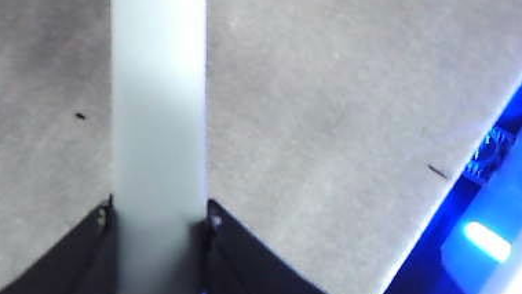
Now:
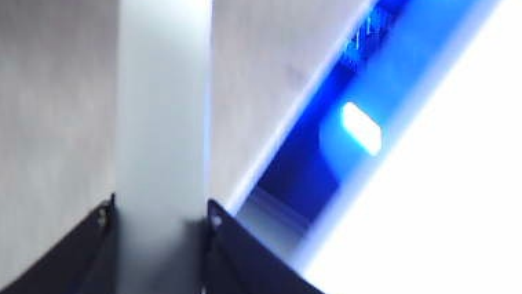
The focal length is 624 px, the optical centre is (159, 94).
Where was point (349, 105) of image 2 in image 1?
[472, 224]
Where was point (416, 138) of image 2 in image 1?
out of view
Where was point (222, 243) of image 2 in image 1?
on the gripper
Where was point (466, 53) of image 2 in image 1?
out of view
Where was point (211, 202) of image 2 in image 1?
on the gripper
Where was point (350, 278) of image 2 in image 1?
out of view
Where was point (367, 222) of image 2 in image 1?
out of view
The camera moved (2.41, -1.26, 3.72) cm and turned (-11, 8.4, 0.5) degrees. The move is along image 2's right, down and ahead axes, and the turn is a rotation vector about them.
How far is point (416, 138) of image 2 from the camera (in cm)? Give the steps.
Match in image 1: out of view, so can't triangulate
Estimated depth ≈ 24.5 cm
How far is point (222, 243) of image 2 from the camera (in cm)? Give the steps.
Match in image 1: it moves with the camera, so can't triangulate
Estimated depth ≈ 10.9 cm
